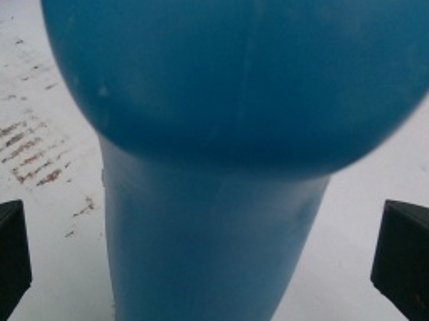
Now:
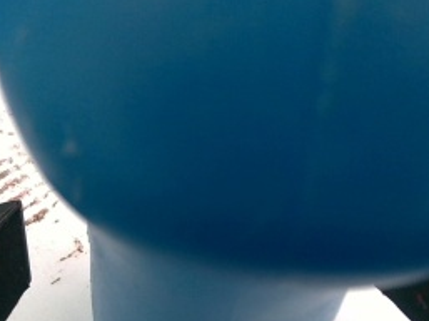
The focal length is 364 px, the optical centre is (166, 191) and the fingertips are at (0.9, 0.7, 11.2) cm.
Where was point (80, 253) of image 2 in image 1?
[92, 209]
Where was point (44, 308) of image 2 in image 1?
[60, 258]
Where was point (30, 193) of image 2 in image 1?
[44, 154]
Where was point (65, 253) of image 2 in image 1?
[78, 210]
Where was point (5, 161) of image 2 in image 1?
[20, 124]
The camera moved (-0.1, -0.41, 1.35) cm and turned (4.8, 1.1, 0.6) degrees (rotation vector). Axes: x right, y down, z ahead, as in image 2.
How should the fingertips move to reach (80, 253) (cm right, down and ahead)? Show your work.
Same point in image 1: (92, 209)
Lens distortion: small
Corrected for the turn = (92, 209) rotated by (-4.8, -1.1, -0.6) degrees = (84, 241)
Shift in y = 241 - 253 = -12 px
Pixels from centre = 241 - 191 = 50 px
Depth = (focal length * move down - pixels from centre * move ahead) / shift = (364 * (-0.41) - 50 * 1.35) / (-12) = (-149.24 - 67.5) / (-12) = -216.74 / (-12) = 18.1 cm
Right of the camera = (x - centre x) * depth / focal length = (80 - 166) * 18.1 / 364 = -4.3 cm
Down from the camera = (y - centre y) * depth / focal length = (253 - 191) * 18.1 / 364 = 3.1 cm
From the fingertips = (right, down, depth) - fingertips = (-4.3, 3.1, 18.1) - (0.9, 0.7, 11.2) = (-5.2, 2.4, 6.9) cm
Is that point where the fingertips would close? no
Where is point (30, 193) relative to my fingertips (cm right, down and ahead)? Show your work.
Same point in image 1: (44, 154)
Lens distortion: small
Corrected for the turn = (44, 154) rotated by (-4.8, -1.1, -0.6) degrees = (37, 186)
Shift in x = 37 - 30 = 7 px, too small to triangulate
Estimated depth ≈ 21.6 cm
Right of the camera = (x - centre x) * depth / focal length = (30 - 166) * 21.6 / 364 = -8.1 cm
Down from the camera = (y - centre y) * depth / focal length = (193 - 191) * 21.6 / 364 = 0.1 cm
From the fingertips = (right, down, depth) - fingertips = (-8.1, 0.1, 21.6) - (0.9, 0.7, 11.2) = (-9.0, -0.6, 10.4) cm
Is that point where the fingertips would close? no
